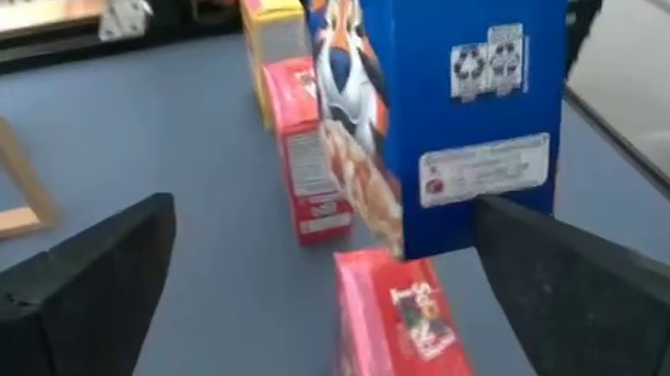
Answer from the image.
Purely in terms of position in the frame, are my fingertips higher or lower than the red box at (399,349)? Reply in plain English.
In the frame, the fingertips appear higher than the red box at (399,349).

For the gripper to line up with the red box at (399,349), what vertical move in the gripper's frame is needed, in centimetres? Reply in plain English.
Estimate: 8.0 centimeters down.

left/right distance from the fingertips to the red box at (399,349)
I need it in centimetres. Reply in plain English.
Best guess: 3.3 centimeters to the right.

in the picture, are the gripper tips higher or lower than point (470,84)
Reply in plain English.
In the picture, the gripper tips appear lower than point (470,84).

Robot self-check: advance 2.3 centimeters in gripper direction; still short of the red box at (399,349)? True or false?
true

